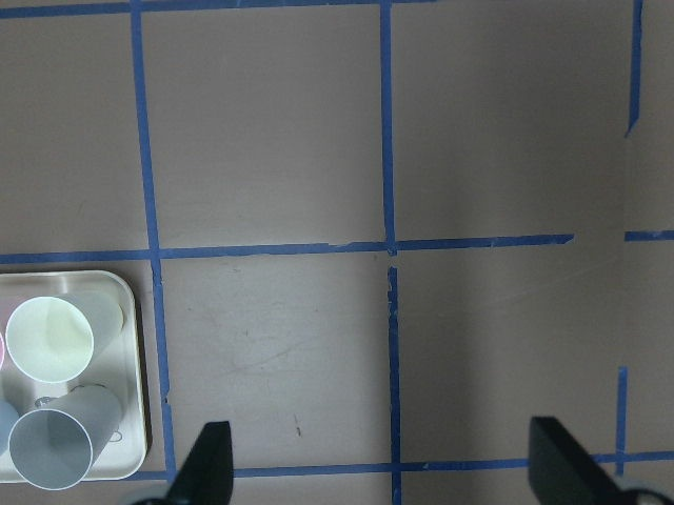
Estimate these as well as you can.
Query: Work out how far the spot at (361, 163) is from the spot at (132, 238). Measure in meters.
Result: 0.244 m
Query: Could you estimate how far the spot at (361, 163) is from the camera? Measure in meters.
Result: 0.486 m
Query: What depth does the camera see the spot at (400, 399) at? Measure in meters.
Result: 0.516 m
Query: Tell me how far into the scene the spot at (150, 428) sits, measured from the camera. Measure in meters.
Result: 0.518 m
Query: What's the camera depth reading for the spot at (293, 359)? Measure in meters.
Result: 0.511 m
